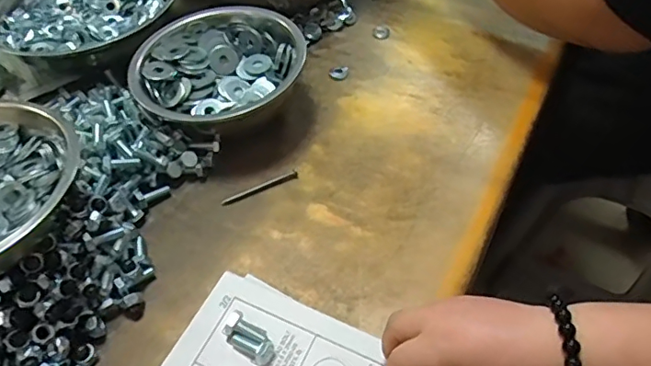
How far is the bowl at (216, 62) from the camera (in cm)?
53.5
